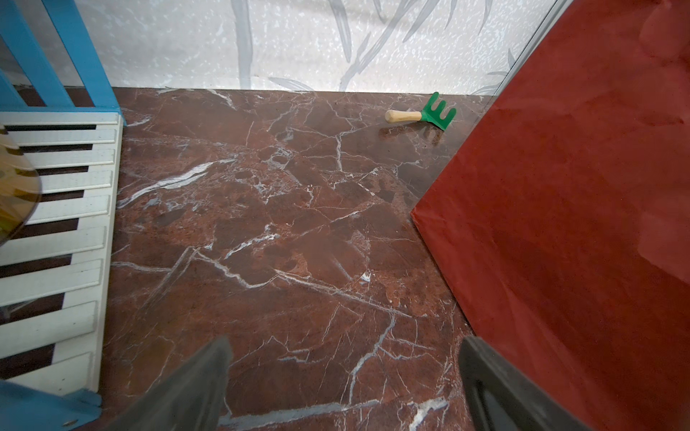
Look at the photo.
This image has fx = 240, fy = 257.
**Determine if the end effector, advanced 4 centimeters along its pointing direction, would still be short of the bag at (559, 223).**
Yes.

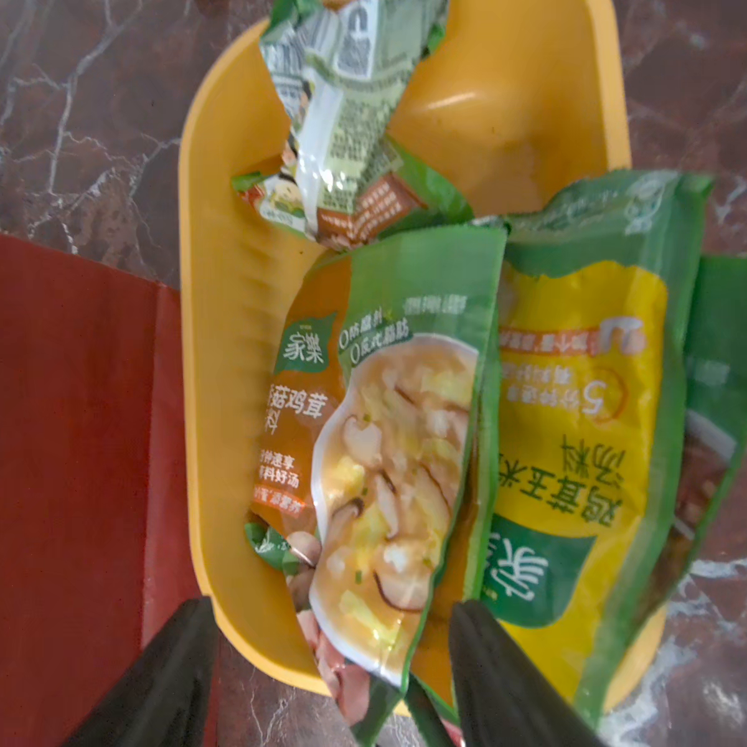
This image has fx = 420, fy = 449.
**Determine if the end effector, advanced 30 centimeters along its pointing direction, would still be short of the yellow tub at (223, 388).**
No.

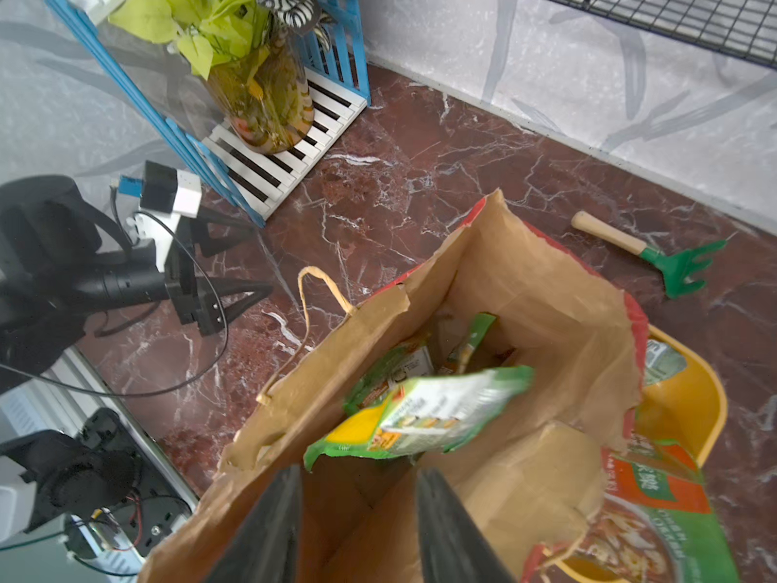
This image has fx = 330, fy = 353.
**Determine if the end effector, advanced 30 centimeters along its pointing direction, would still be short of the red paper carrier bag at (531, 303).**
No.

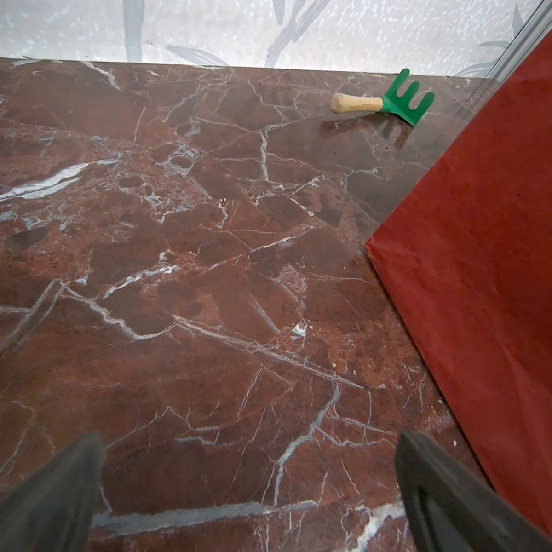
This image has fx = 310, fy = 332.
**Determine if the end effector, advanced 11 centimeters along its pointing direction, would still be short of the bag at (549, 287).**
No.

